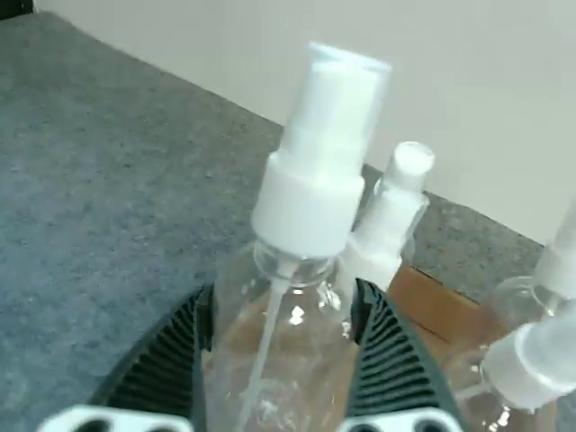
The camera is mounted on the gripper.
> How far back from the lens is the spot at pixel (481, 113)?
32.8 cm
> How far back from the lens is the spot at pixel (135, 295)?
26.1 cm
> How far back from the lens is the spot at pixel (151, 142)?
38.2 cm
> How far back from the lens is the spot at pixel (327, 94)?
8.3 cm
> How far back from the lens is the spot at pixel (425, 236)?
34.0 cm
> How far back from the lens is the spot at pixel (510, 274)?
32.2 cm
